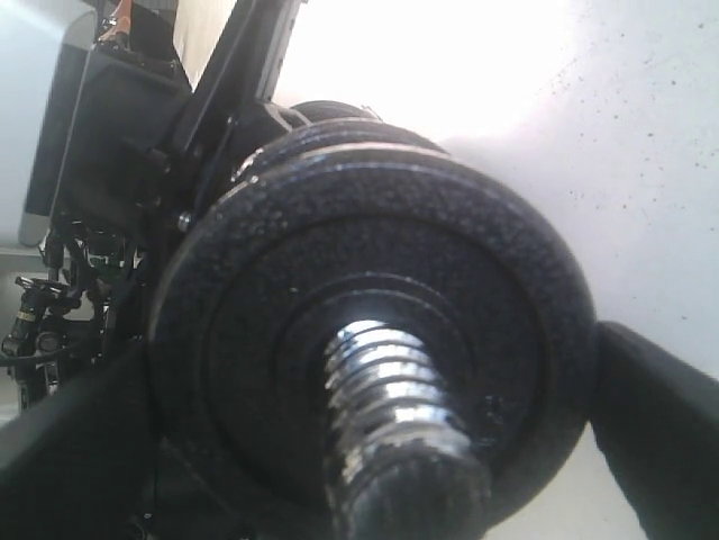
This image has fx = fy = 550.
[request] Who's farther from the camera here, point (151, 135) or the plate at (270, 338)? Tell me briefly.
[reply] Point (151, 135) is the farther one.
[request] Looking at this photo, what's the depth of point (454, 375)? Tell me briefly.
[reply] It's roughly 4 inches from the lens.
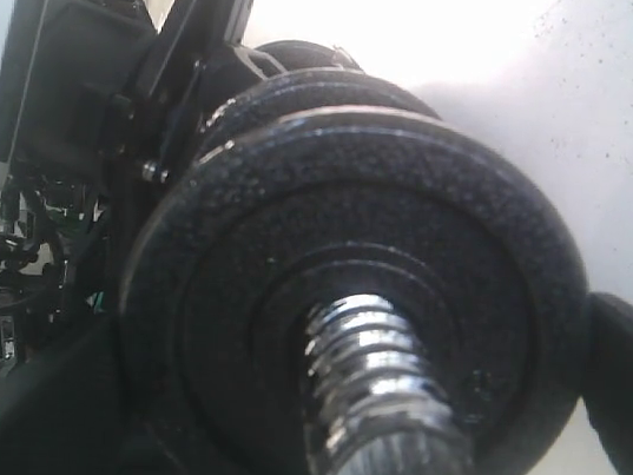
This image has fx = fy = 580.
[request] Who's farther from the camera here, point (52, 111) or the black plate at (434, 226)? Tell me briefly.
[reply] Point (52, 111) is the farther one.
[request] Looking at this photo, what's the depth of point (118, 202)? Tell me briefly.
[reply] It's roughly 9 inches from the lens.
